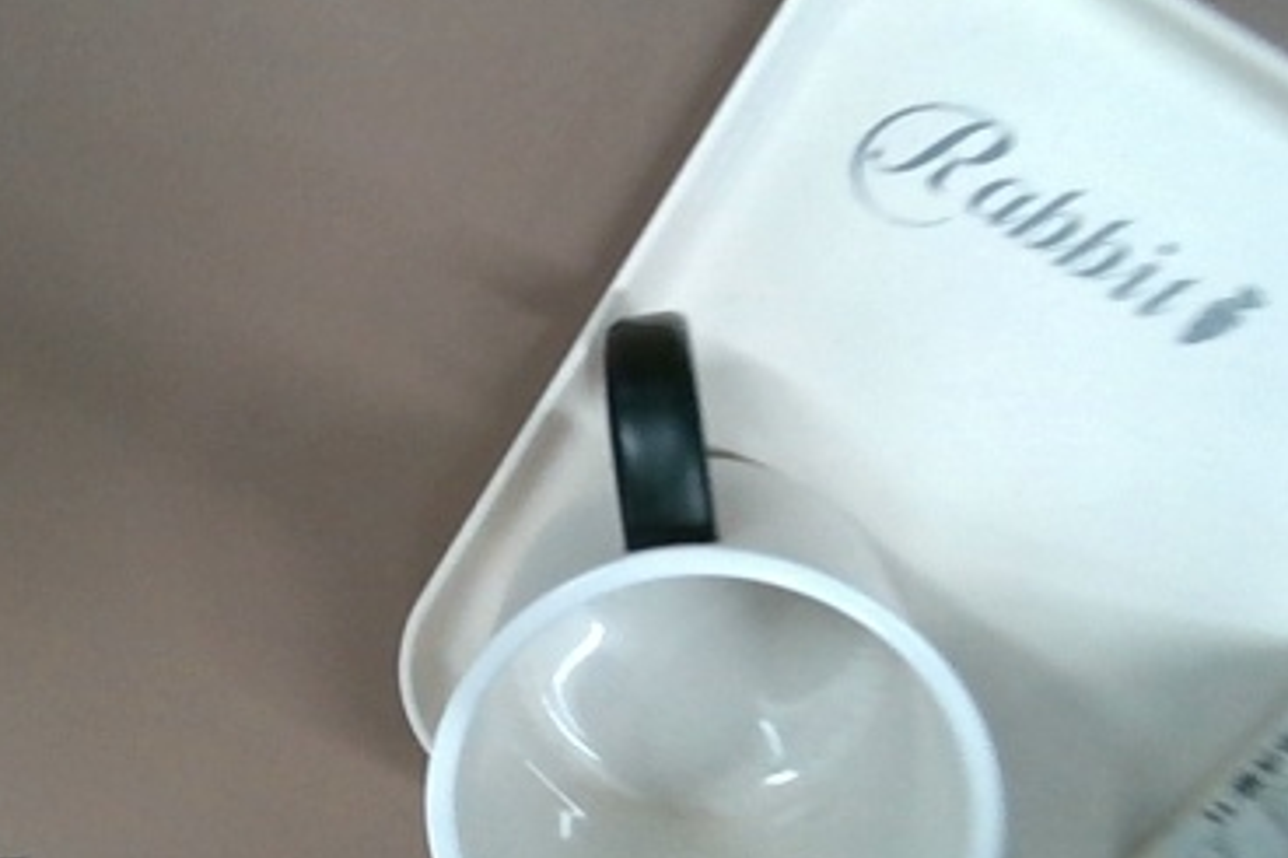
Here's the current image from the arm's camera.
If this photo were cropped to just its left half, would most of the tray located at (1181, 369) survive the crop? no
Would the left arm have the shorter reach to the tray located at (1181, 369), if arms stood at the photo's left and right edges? no
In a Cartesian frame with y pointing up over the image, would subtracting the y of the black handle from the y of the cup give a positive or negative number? negative
